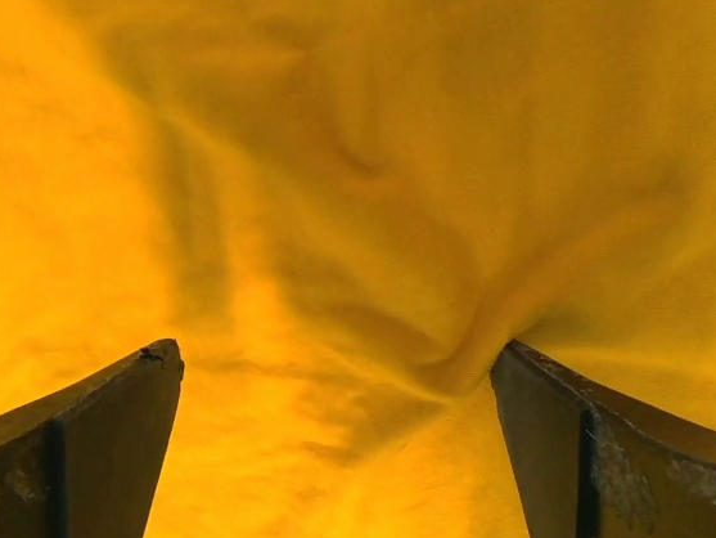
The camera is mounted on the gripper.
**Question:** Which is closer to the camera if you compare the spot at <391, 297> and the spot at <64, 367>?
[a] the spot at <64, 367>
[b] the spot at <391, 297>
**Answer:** b

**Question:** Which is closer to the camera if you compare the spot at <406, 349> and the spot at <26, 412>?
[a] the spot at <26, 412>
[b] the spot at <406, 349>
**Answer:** a

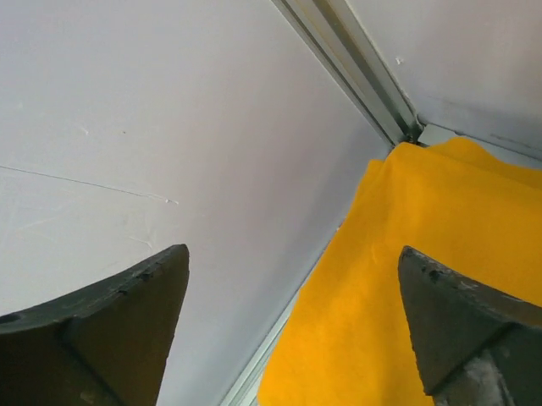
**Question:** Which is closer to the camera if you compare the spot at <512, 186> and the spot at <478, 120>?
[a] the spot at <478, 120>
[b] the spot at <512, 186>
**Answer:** b

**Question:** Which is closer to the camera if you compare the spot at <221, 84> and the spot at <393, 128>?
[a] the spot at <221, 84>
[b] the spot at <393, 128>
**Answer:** a

